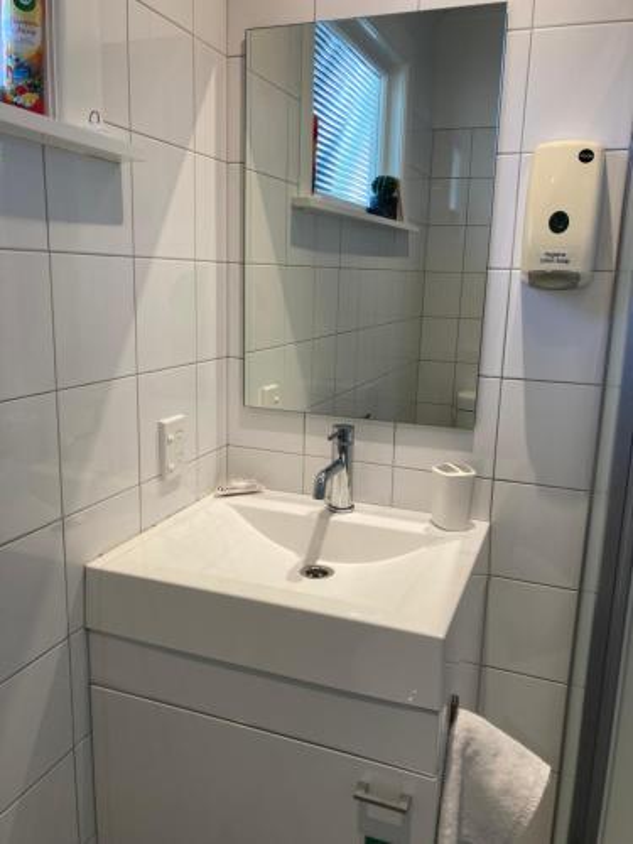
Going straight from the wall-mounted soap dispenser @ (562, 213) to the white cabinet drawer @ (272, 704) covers 88 cm.
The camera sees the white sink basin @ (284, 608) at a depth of 150 cm.
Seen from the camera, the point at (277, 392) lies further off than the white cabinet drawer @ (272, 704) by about 43 cm.
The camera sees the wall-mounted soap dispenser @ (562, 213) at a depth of 165 cm.
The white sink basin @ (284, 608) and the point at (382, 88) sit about 92 cm from each other.
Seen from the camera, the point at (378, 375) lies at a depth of 189 cm.
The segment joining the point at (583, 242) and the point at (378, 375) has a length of 44 cm.
